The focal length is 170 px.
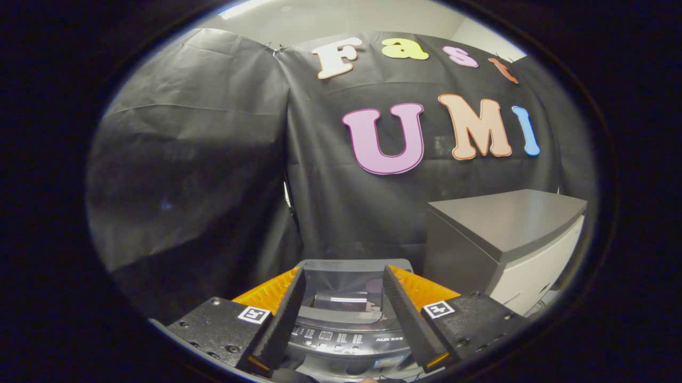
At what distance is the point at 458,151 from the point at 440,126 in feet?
0.269

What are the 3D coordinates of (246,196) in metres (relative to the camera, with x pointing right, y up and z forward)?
(-0.253, 0.006, 0.406)

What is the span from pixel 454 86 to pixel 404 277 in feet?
1.719

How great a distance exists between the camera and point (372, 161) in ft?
1.289

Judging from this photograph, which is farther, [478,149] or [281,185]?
[281,185]

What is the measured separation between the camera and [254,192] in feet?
1.371

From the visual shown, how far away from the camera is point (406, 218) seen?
15.58 inches

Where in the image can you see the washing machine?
(349, 319)

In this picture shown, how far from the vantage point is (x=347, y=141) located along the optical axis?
0.407 meters

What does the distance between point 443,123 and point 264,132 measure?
0.454 meters

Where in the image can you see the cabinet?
(506, 234)

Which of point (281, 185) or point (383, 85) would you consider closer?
point (383, 85)

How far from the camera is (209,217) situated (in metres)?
0.318

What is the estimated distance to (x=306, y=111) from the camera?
1.304 ft

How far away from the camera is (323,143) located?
1.348ft

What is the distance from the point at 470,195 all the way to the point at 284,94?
58.7 centimetres

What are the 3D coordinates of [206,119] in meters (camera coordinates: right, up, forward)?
(-0.312, 0.207, 0.262)

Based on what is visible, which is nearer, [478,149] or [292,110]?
[478,149]

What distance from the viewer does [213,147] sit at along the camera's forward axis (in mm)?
303
